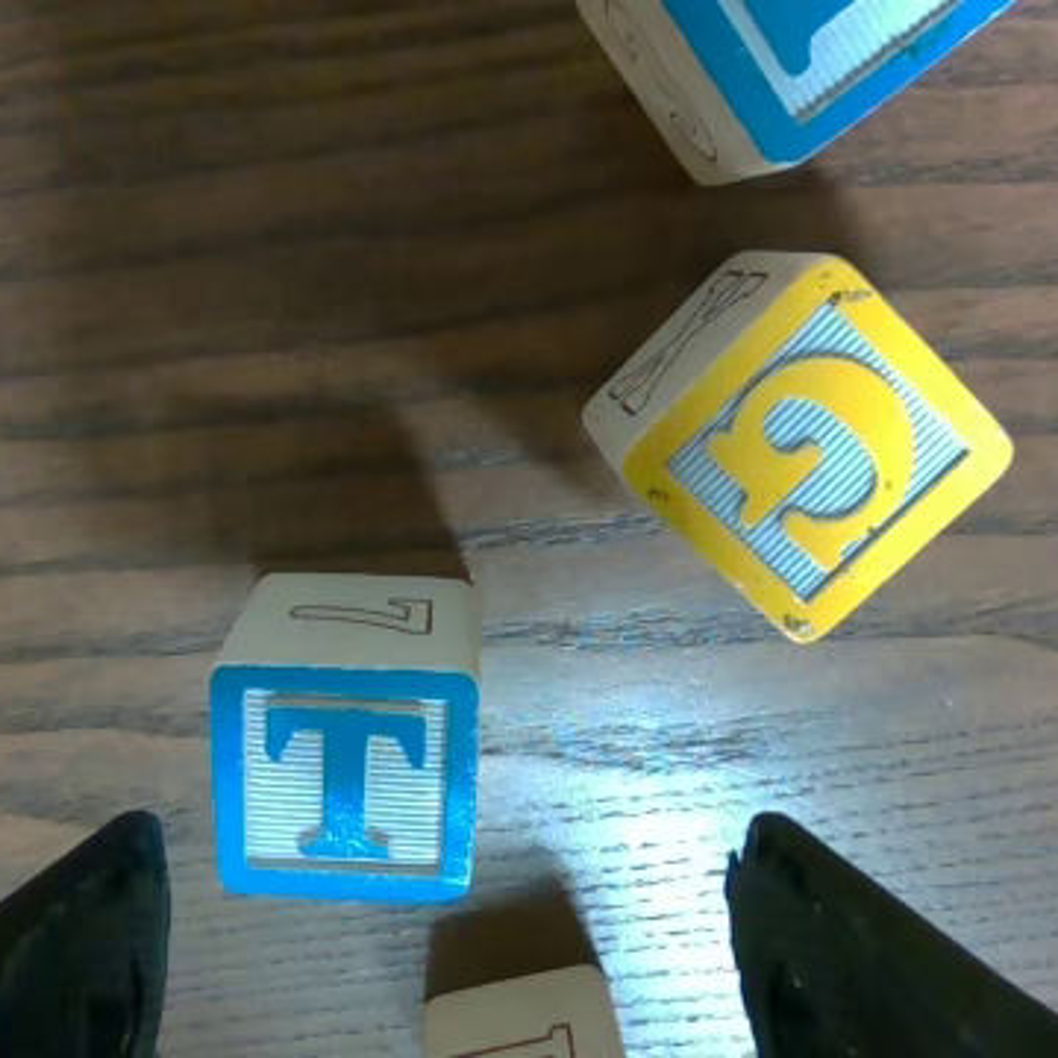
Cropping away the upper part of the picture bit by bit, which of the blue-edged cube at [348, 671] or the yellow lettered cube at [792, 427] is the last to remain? The blue-edged cube
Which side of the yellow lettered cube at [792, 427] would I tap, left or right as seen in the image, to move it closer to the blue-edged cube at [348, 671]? Right
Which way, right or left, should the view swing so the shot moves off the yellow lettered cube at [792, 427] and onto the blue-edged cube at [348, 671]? Left
